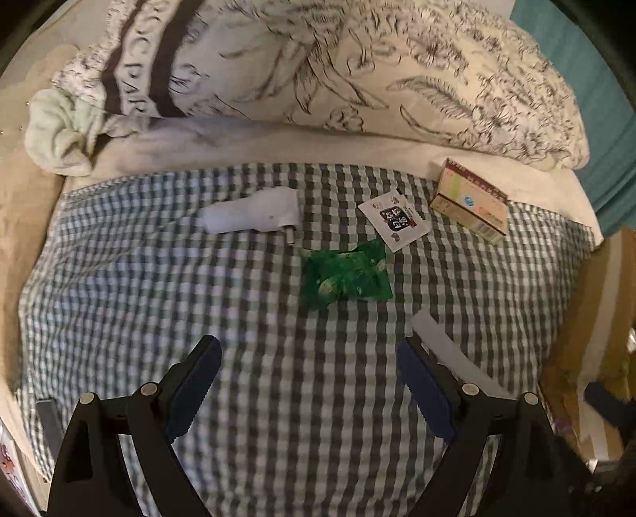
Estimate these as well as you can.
So how far is the green-checked cloth at (158, 302) from the spot at (470, 163)? Roughly 17.7 inches.
distance camera the green-checked cloth at (158, 302) Roughly 8.5 inches.
What is the true 3D distance from the spot at (461, 277) to the spot at (241, 323)? Roughly 9.1 inches.
At what distance from the camera does the spot at (241, 323) appear? Roughly 8.4 inches.
How far does the spot at (268, 116) lie from the point of view of this shot? Roughly 10.1 inches.
Where along the depth axis is the spot at (498, 184), counting from the camera? Roughly 11.0 inches.
What distance is the spot at (508, 158) from the camera at? Roughly 11.9 inches.
How much distance lies between the spot at (268, 116) and the spot at (396, 229), point to point? Roughly 8.0 inches.
